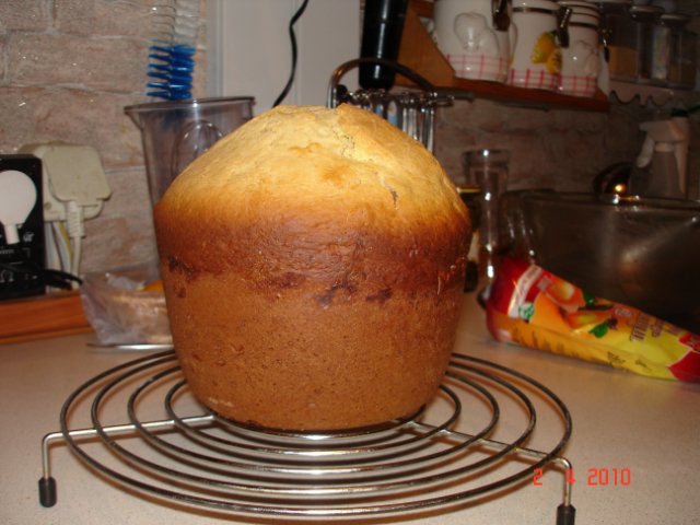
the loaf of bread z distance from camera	59 centimeters
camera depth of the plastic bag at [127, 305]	77 centimeters
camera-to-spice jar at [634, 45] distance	126 centimeters
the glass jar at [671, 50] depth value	131 centimeters
